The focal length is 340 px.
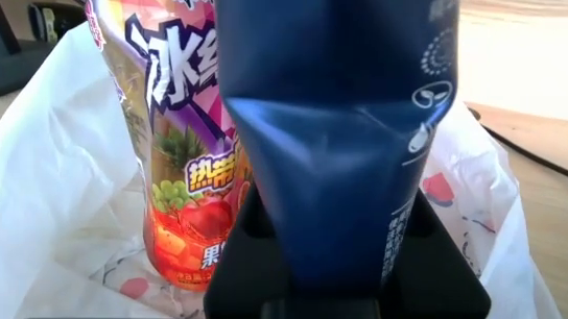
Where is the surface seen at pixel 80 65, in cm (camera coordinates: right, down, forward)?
(-11.8, -5.5, 20.3)

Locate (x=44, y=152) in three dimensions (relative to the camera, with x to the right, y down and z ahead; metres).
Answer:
(-0.123, -0.004, 0.182)

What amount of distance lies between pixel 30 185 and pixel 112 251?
0.058m

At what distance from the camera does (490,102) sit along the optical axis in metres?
0.390

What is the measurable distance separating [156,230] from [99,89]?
0.326 ft

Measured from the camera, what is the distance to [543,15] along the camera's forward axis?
326 millimetres

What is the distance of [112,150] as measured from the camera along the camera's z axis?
0.224 metres

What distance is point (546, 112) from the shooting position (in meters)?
0.368

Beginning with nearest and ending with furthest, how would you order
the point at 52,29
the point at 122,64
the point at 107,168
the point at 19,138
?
the point at 122,64
the point at 19,138
the point at 107,168
the point at 52,29

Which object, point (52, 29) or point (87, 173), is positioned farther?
point (52, 29)

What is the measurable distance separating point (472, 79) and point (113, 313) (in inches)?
16.11

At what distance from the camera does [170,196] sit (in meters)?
0.159

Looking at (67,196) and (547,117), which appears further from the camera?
(547,117)

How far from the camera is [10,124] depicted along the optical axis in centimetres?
17.1

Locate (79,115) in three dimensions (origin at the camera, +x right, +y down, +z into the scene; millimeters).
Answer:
(-116, -25, 200)

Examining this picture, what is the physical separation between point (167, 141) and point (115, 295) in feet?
0.331

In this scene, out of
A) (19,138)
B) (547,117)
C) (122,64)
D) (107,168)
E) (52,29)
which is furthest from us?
(52,29)

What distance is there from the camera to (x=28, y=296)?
156mm

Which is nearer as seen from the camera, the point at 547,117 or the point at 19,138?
the point at 19,138

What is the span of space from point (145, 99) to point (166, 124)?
0.012 m

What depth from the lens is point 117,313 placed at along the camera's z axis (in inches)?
7.02

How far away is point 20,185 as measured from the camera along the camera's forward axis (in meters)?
0.170

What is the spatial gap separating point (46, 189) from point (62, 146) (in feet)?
0.079
